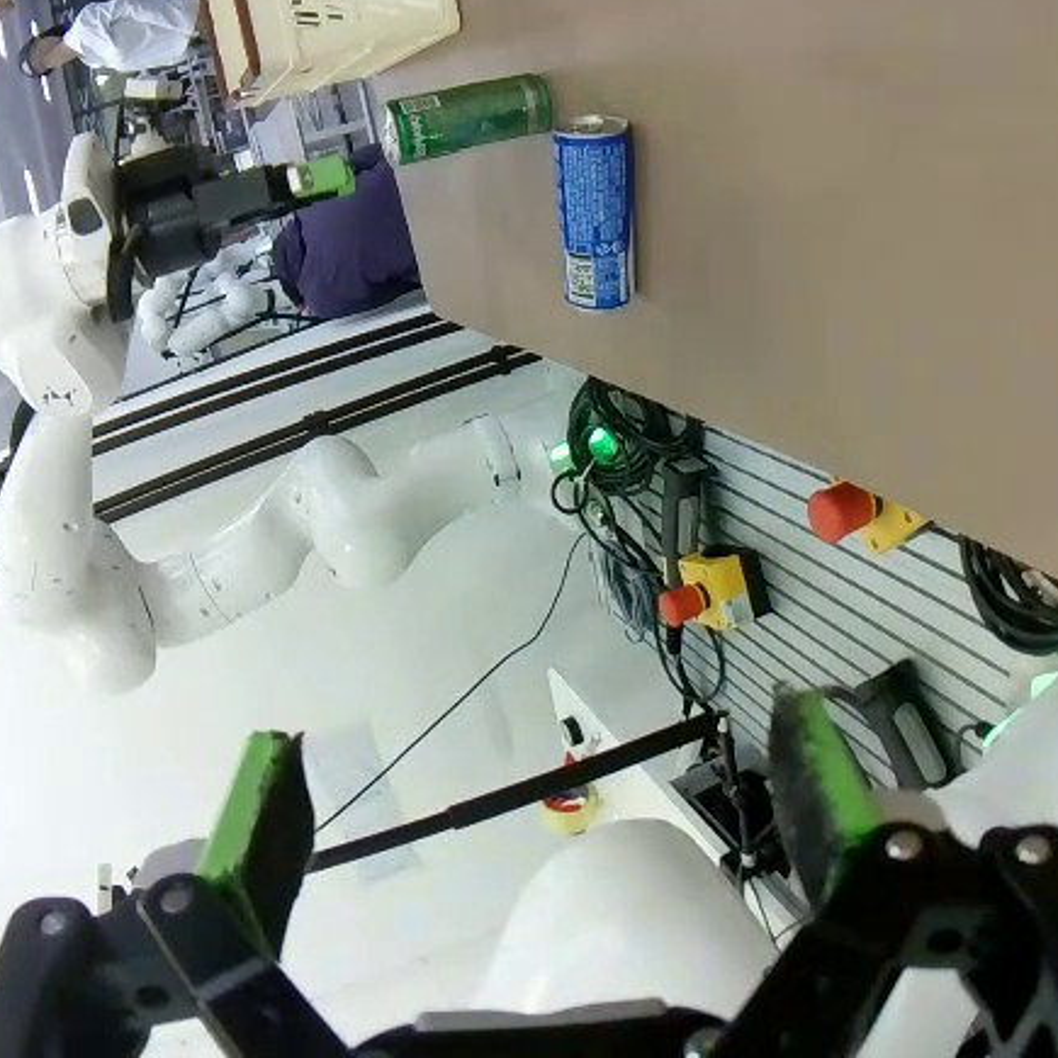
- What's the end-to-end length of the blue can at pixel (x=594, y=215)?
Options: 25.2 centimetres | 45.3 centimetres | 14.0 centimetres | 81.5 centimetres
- 14.0 centimetres
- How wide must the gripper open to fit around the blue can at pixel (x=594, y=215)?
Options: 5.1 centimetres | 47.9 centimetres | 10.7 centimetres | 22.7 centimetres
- 5.1 centimetres
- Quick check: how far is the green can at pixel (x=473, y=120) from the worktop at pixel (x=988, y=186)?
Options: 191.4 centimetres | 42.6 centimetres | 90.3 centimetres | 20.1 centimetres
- 42.6 centimetres
